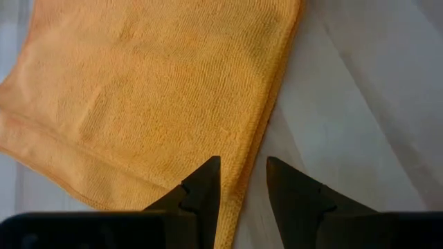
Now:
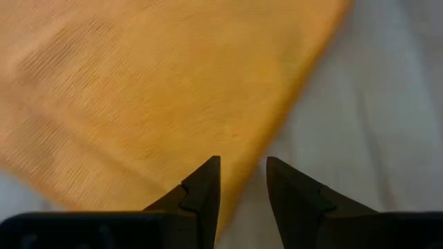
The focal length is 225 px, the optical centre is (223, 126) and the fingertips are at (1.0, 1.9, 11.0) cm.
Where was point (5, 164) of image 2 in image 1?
[85, 198]
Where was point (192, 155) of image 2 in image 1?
[197, 161]
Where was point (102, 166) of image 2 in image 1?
[140, 186]
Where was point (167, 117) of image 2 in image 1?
[174, 135]
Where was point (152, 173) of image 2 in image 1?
[168, 183]
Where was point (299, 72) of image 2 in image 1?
[273, 59]
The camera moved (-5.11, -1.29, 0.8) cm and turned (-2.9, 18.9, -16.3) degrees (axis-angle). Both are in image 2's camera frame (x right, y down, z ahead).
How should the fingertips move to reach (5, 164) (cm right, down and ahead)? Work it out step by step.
Same point in image 1: (85, 198)
Lens distortion: small
Corrected for the turn = (85, 198) rotated by (2.9, -18.9, 16.3) degrees = (-66, 140)
Shift in x = -66 - 5 = -71 px
Pixels from centre = -66 - 223 = -289 px
Depth = (focal length * move right - pixels from centre * move ahead) / shift = (225 * (-5.11) - (-289) * 0.8) / (-71) = (-1149.75 - (-231.2)) / (-71) = -918.55 / (-71) = 12.9 cm
Right of the camera = (x - centre x) * depth / focal length = (5 - 223) * 12.9 / 225 = -12.5 cm
Down from the camera = (y - centre y) * depth / focal length = (164 - 126) * 12.9 / 225 = 2.2 cm
Offset = (right, down, depth) - fingertips = (-12.5, 2.2, 12.9) - (1.0, 1.9, 11.0) = (-13.5, 0.3, 1.9) cm
Between the fingers? no
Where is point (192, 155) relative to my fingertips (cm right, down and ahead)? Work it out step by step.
Same point in image 1: (197, 161)
Lens distortion: small
Corrected for the turn = (197, 161) rotated by (2.9, -18.9, 16.3) degrees = (109, 132)
Shift in x = 109 - 192 = -83 px
Pixels from centre = 109 - 223 = -114 px
Depth = (focal length * move right - pixels from centre * move ahead) / shift = (225 * (-5.11) - (-114) * 0.8) / (-83) = (-1149.75 - (-91.2)) / (-83) = -1058.55 / (-83) = 12.8 cm
Right of the camera = (x - centre x) * depth / focal length = (192 - 223) * 12.8 / 225 = -1.8 cm
Down from the camera = (y - centre y) * depth / focal length = (155 - 126) * 12.8 / 225 = 1.6 cm
Offset = (right, down, depth) - fingertips = (-1.8, 1.6, 12.8) - (1.0, 1.9, 11.0) = (-2.8, -0.3, 1.8) cm
Between the fingers? no
